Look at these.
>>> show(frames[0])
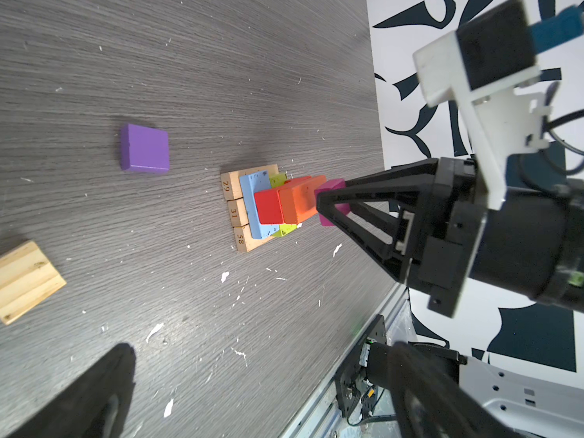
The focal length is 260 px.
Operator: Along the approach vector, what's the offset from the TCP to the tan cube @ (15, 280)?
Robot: Roughly 4.7 cm.
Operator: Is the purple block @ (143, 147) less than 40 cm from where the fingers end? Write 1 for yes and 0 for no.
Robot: 1
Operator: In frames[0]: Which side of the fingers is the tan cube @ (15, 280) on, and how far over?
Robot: 12.6 cm left.
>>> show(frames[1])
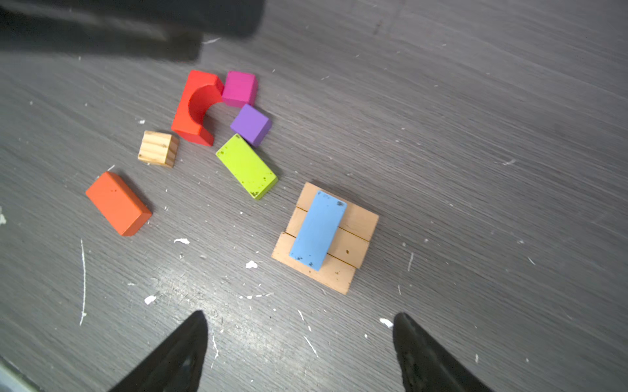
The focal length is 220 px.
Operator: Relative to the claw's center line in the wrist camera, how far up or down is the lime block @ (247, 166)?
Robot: 1.6 cm up.
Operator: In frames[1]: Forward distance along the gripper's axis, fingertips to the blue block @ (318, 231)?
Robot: Roughly 9.5 cm.
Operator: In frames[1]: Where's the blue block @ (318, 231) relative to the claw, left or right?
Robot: Right.
